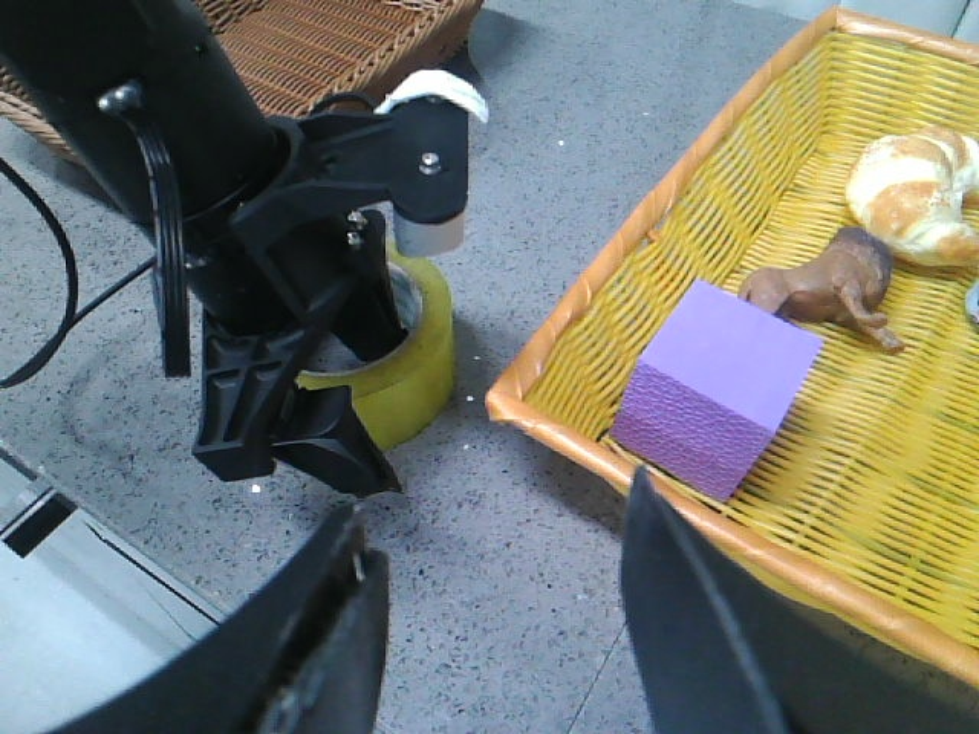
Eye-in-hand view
Query: Does the yellow basket at (854,516) come before or after the image centre in a left-to-right scan?
Result: After
Query: If you swept your gaze across the photo from one side edge to the other, which edge, left or right, should you start from to reach the yellow basket at (854,516) as early as possible?
Result: Right
